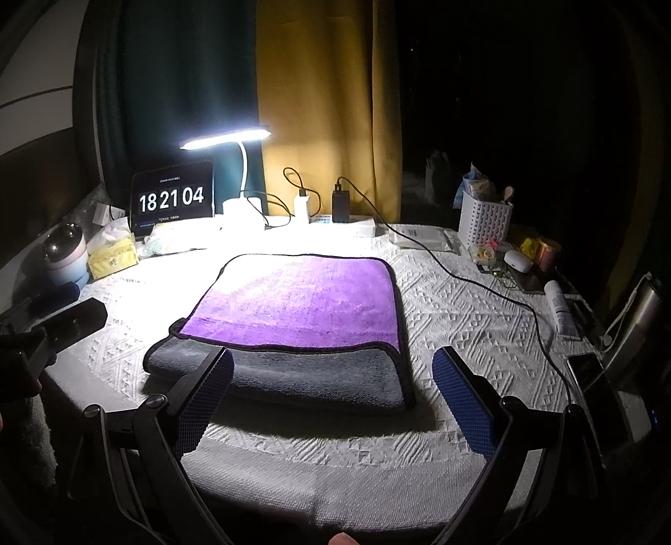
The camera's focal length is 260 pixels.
In this photo, of the point at (528, 394) and the point at (134, 364), the more distant one is the point at (134, 364).
Along the camera's viewing axis, the point at (482, 367) is 25.5 cm out.
The depth of the point at (390, 272) is 43.5 cm.
